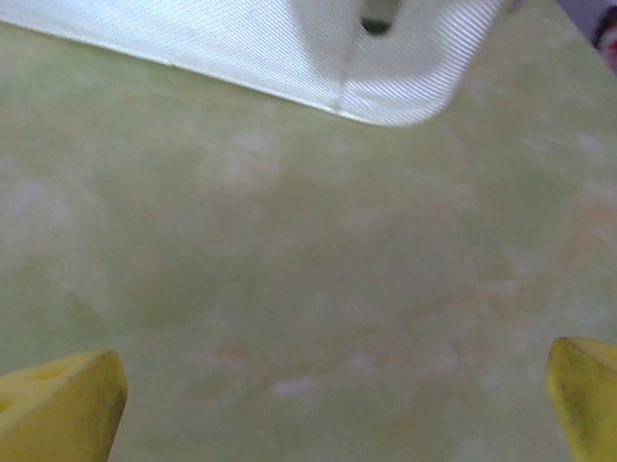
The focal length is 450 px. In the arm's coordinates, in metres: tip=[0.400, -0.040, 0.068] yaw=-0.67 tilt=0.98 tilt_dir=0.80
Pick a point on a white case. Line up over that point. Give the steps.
White case: pixel (243, 9)
Spot straight below the gripper: (311, 396)
Error right in the picture ≈ -0.029 m
Error up in the picture ≈ 0.125 m
Picture right, in the arm's axes = (cos(yaw), sin(yaw)) = (cos(-0.67), sin(-0.67)) = (0.784, -0.621)
Picture up, in the arm's axes = (-sin(yaw), cos(yaw)) = (0.621, 0.784)
Move = error right · picture right + error up · picture up = -0.029 · (0.784, -0.621) + 0.125 · (0.621, 0.784) = (0.055, 0.116) m
New position = tip + move = (0.400, -0.040) + (0.055, 0.116) = (0.455, 0.076) m
Distance to move = √(0.055² + 0.116²) = 0.128 m
Lined up already (within 0.02 m)? 0.128 ≥ 0.02, so no
